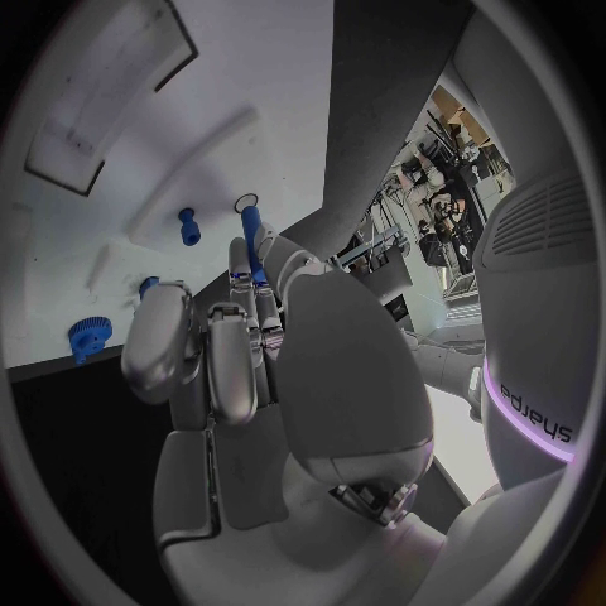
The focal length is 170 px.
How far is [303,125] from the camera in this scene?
9.9 cm

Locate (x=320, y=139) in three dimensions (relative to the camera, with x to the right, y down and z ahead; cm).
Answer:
(1.8, -11.1, 11.8)

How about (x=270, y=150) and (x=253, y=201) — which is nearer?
(x=270, y=150)

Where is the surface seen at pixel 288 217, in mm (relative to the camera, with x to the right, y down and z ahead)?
(-13, -89, 214)

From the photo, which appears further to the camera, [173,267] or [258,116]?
[173,267]

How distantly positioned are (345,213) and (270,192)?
0.217 meters

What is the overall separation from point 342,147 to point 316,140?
0.139 ft

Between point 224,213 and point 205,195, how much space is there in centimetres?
3.2

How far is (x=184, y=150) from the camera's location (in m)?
0.068

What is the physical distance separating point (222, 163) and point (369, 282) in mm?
1486

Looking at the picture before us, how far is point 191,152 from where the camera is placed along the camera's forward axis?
0.234 ft

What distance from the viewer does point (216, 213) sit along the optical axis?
12.7cm

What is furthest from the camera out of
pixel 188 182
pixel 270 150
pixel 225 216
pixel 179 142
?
pixel 225 216

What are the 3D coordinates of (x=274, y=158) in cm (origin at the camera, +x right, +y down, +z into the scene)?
(-1.9, -9.0, 11.4)

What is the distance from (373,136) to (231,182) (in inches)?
6.07

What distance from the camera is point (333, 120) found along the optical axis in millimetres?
107

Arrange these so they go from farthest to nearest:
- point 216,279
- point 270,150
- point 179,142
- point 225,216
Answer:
1. point 216,279
2. point 225,216
3. point 270,150
4. point 179,142

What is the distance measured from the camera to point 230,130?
7.5 cm

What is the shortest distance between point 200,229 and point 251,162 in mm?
65

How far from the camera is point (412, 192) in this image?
216.8 centimetres

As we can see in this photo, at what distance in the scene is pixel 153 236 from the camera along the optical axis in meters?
0.098

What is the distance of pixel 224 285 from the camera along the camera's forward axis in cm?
30.5

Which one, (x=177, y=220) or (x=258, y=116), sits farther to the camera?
(x=177, y=220)
